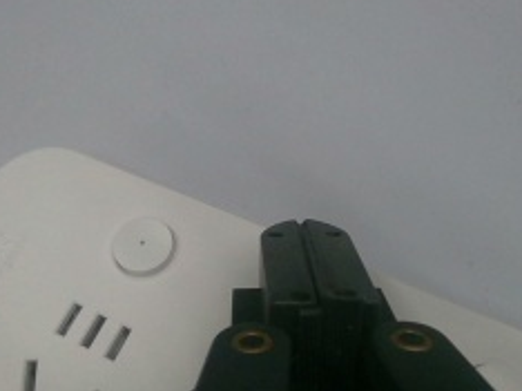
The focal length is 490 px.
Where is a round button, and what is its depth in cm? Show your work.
Position in the image: (141, 242)
Edge pixels: (121, 269), (165, 224)
Size in the image = √((165 − 121)² + (269 − 224)²) = 63 px
Actual size ≈ 1.4 cm
Depth = focal length × actual size ÷ size in the image = 490 × 1.4 ÷ 63 = 10.9 cm
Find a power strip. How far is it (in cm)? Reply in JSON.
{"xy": [54, 300], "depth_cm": 10.8}
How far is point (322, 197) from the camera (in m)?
0.15
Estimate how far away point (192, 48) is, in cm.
18.3
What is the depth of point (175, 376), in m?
0.10
